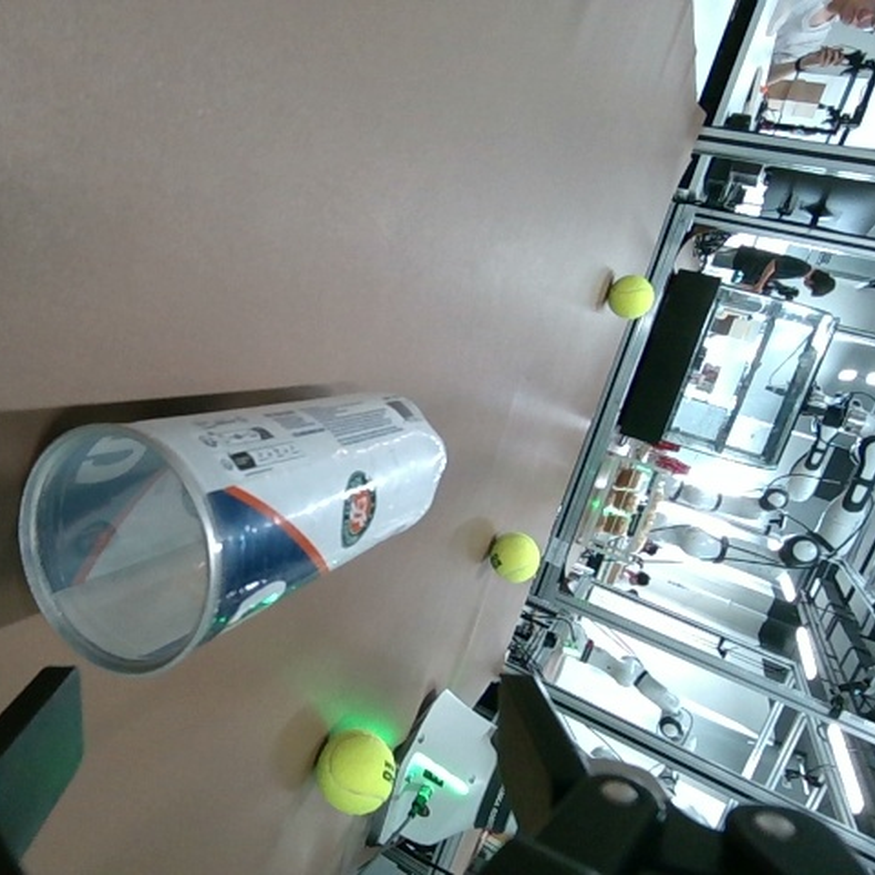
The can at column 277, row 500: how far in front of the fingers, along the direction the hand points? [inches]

2.8 inches

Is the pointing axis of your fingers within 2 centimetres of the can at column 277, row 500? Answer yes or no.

no

